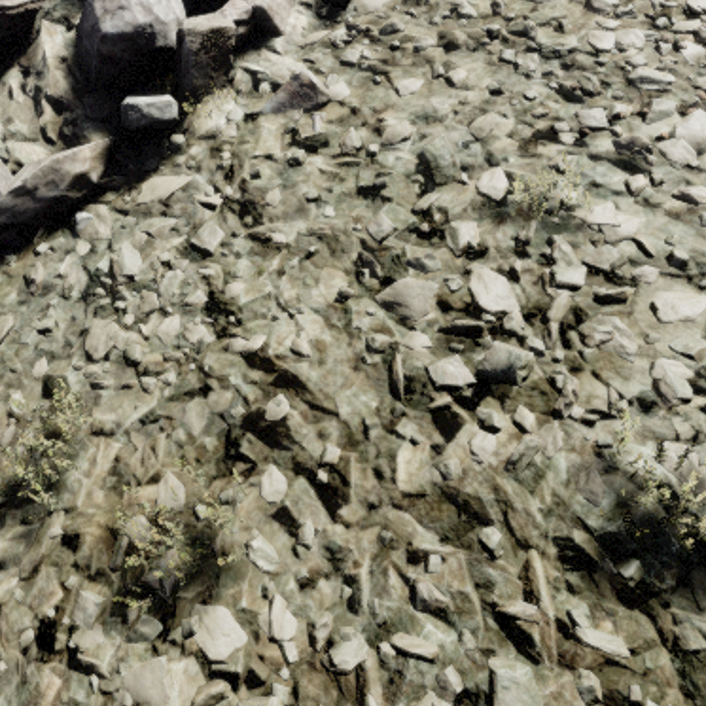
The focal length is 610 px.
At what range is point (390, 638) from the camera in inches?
83.6

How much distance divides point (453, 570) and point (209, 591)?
84cm

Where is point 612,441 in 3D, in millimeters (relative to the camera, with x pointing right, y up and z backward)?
(847, -270, -2286)

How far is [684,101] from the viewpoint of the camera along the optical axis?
2.88 metres

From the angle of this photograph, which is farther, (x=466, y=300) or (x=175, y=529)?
(x=466, y=300)

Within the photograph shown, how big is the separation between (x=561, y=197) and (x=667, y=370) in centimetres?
83

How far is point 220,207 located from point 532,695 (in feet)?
7.49

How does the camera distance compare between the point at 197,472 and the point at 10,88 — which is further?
the point at 10,88

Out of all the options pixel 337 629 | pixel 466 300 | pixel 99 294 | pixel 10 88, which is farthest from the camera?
pixel 10 88

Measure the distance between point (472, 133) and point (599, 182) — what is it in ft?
2.03

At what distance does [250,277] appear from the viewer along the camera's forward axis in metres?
2.78

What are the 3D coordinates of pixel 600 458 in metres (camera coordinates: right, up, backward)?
(0.81, -0.33, -2.29)

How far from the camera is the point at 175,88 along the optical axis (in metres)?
3.20

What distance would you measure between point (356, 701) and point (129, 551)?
3.06 feet

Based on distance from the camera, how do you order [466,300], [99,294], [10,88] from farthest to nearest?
[10,88]
[99,294]
[466,300]

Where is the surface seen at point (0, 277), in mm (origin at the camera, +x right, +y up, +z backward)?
(-1895, 400, -2989)

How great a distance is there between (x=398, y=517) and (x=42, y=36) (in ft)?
10.7

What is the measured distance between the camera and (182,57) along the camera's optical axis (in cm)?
305

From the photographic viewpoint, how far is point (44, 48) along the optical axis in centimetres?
314

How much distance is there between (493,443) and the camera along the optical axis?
2.33 meters

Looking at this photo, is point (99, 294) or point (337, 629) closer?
point (337, 629)

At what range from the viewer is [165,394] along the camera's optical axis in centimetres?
258

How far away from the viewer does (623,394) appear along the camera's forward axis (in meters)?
2.37
